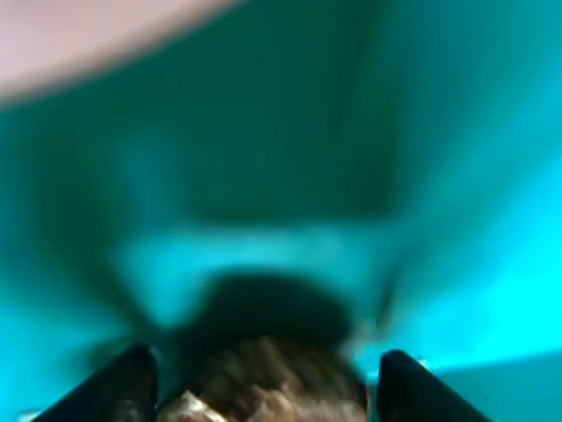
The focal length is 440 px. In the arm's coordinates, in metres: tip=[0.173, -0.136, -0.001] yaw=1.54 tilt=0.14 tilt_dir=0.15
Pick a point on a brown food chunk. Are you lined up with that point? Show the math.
Brown food chunk: at (261, 400)
Going straight down, the gripper lands at: (265, 367)
Gap right in the picture ≈ -0.001 m
Gap up in the picture ≈ 0.001 m
Picture right, in the arm's axes = (cos(yaw), sin(yaw)) = (cos(1.54), sin(1.54)) = (0.031, 1.000)
Picture up, in the arm's axes = (-sin(yaw), cos(yaw)) = (-1.000, 0.031)
Move = gap right × picture right + gap up × picture up = -0.001 × (0.031, 1.000) + 0.001 × (-1.000, 0.031) = (-0.001, -0.001) m
New position = tip + move = (0.173, -0.136) + (-0.001, -0.001) = (0.172, -0.137) m
Length of the move = √((-0.001)² + (-0.001)²) = 0.001 m
Lined up (within 0.02 m)? 0.001 < 0.02, so yes
